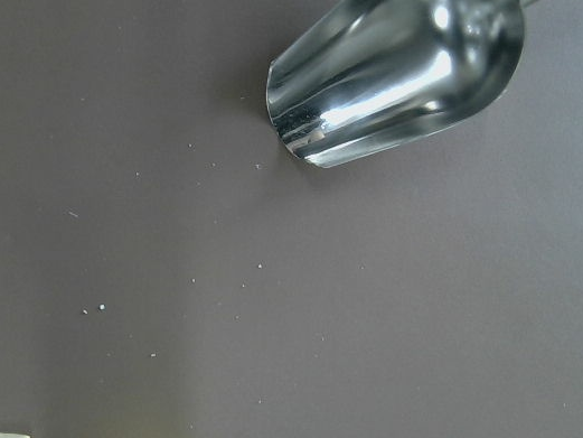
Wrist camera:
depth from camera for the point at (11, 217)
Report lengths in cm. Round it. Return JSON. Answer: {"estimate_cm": 32}
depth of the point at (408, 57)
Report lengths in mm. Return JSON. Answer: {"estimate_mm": 307}
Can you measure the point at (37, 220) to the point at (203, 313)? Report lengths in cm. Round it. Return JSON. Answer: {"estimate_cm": 12}
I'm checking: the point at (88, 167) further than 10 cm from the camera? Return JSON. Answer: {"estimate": true}
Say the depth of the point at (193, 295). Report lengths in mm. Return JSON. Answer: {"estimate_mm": 328}
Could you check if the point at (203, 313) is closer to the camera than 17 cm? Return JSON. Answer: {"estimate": false}
